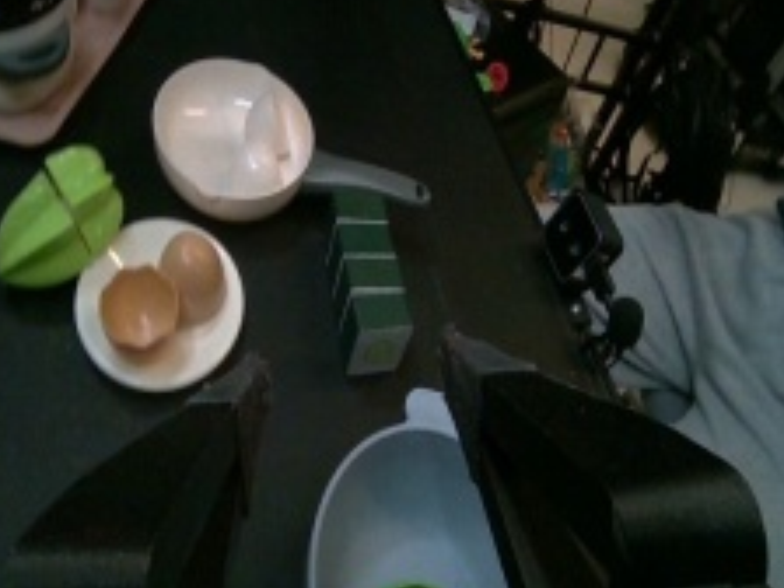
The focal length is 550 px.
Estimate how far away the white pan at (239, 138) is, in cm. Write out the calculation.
True size ~ 8.9 cm
Edges: (238, 218), (311, 119)
Size in pixels = sqrt((311 - 238)**2 + (218 - 119)**2) = 123 px
Distance from the camera = focal length * true size / size in pixels = 550 * 8.9 / 123 = 39.8 cm
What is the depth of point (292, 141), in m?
0.41
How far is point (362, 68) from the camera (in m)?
0.51
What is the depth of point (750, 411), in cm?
59.6
